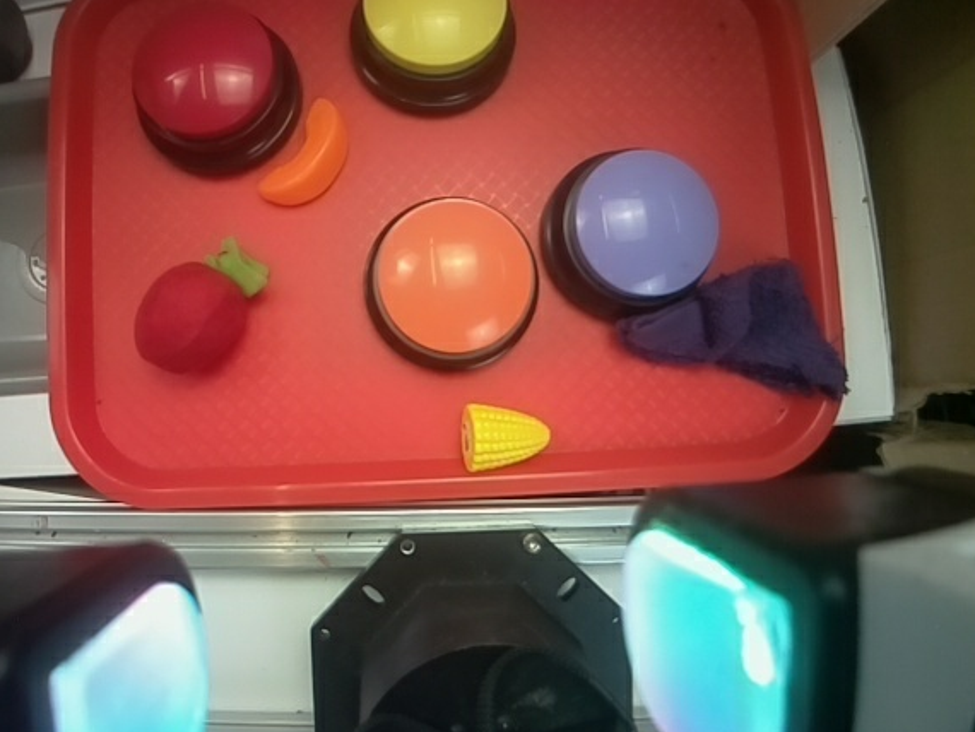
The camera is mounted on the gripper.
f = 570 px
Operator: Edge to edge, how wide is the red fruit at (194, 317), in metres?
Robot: About 0.045 metres.
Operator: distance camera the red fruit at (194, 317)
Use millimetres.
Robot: It's about 253 millimetres away.
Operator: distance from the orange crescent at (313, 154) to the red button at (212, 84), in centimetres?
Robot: My estimate is 5.6 centimetres.
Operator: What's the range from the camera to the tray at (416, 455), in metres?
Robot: Roughly 0.290 metres.
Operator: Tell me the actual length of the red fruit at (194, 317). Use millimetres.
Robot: My estimate is 69 millimetres.
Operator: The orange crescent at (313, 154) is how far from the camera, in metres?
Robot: Around 0.280 metres.
